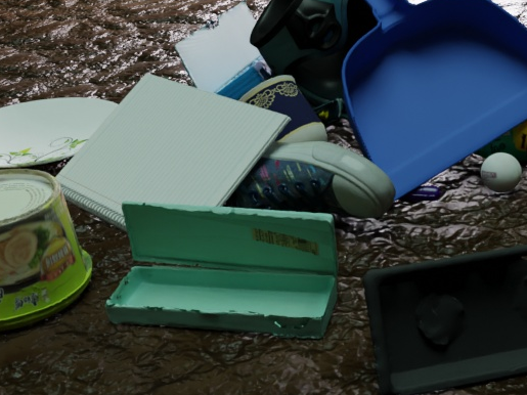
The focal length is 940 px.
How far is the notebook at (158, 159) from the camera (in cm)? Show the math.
Opposite edges: (57, 177), (286, 121)
Real size ≈ 24.7 cm
Size in pixels = √((286 − 57)² + (177 − 121)²) = 236 px
Depth = focal length × real size / size in pixels = 940 × 24.7 / 236 = 98.4 cm
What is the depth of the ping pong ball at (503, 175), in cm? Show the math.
Opposite edges: (479, 172), (522, 172)
Real size ≈ 4.3 cm
Size in pixels = 522 − 479 = 43 px
Depth = focal length × real size / size in pixels = 940 × 4.3 / 43 = 94.0 cm
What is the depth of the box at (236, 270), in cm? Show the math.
Opposite edges: (121, 279), (335, 295)
Real size ≈ 17.7 cm
Size in pixels = √((335 − 121)² + (295 − 279)²) = 215 px
Depth = focal length × real size / size in pixels = 940 × 17.7 / 215 = 77.4 cm
